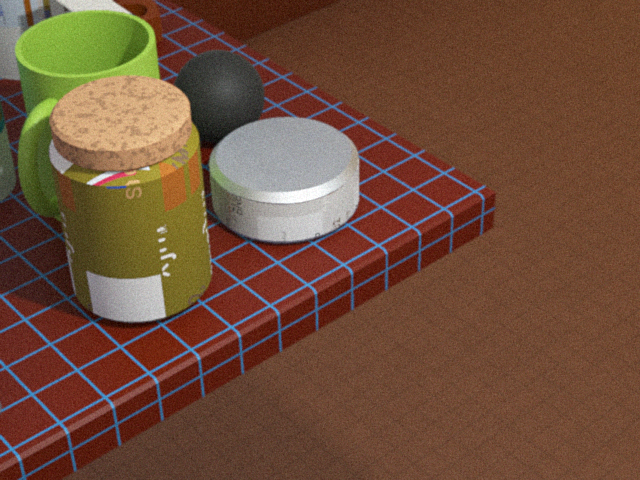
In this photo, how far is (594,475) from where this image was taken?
1.453 m

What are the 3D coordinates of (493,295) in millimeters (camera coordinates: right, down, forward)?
(233, 74, 1709)

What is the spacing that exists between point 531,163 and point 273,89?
1.164 meters

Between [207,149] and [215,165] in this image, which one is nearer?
[215,165]

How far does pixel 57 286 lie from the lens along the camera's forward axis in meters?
0.688

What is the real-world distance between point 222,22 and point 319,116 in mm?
1447

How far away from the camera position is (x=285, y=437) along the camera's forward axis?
59.51 inches

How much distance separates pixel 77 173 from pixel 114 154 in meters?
0.025

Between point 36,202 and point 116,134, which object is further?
point 36,202

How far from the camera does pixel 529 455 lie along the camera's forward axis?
1480 mm

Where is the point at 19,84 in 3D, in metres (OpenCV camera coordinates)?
(-0.202, -0.105, 0.859)

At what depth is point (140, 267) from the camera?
63.3 cm

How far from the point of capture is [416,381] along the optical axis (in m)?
1.582

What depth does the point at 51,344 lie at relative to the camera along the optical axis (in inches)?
25.62

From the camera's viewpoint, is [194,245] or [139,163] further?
[194,245]

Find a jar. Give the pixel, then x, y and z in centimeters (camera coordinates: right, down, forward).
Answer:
(131,197), at (-9.0, -2.0, 60.7)

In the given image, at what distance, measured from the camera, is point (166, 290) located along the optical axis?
0.647 m

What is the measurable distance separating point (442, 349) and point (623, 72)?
0.773m
